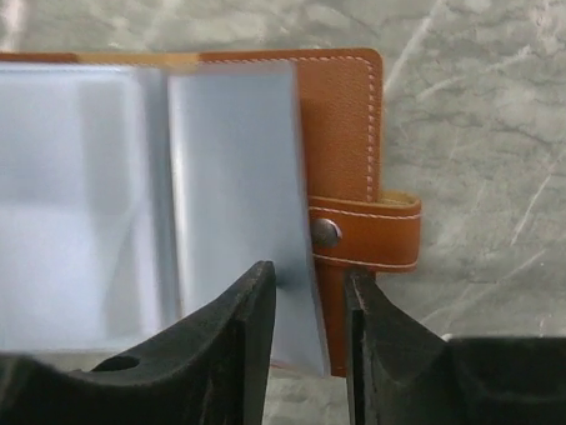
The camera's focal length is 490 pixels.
- What's the camera's distance to point (29, 346)?
- 7.1 inches
- From where this photo was taken, how far away is point (20, 274)?
- 6.8 inches
- how far away is point (131, 99) from the camera in this shot
- 6.4 inches
- Give me the range from the camera to point (241, 375).
- 3.9 inches
- Say the depth of point (246, 374).
- 4.1 inches
